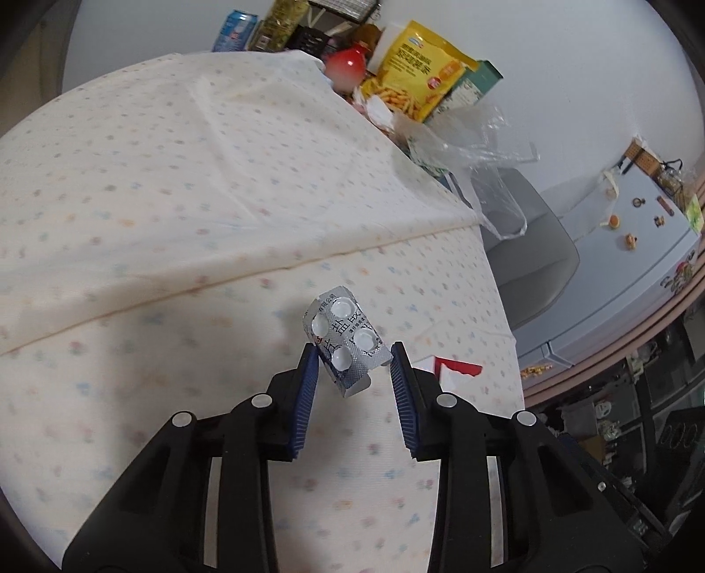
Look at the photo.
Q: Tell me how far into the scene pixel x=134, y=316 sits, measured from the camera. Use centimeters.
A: 10.6 centimeters
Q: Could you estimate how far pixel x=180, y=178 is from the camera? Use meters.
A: 0.165 meters
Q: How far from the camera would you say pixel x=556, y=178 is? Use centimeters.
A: 85.2 centimeters
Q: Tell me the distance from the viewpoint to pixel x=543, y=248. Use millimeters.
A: 600 millimeters
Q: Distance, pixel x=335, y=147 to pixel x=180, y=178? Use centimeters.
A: 22.2 centimeters
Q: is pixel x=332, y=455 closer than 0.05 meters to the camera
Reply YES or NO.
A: NO
